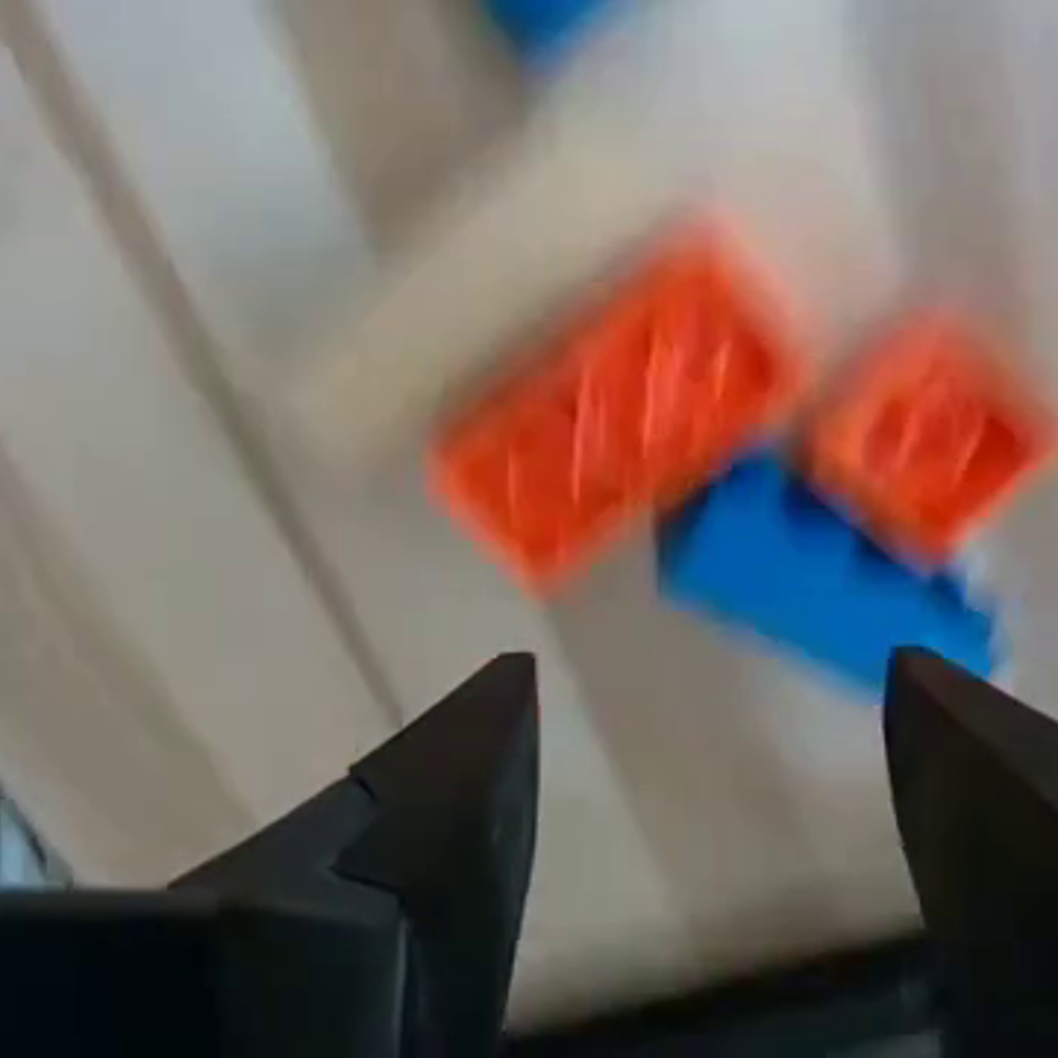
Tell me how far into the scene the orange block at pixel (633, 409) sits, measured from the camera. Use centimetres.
16.9 centimetres
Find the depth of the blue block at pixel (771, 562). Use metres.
0.175 metres
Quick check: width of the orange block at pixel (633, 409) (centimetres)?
3.6 centimetres
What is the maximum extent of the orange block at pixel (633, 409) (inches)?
2.7 inches
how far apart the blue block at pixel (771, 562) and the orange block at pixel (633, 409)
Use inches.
1.5 inches
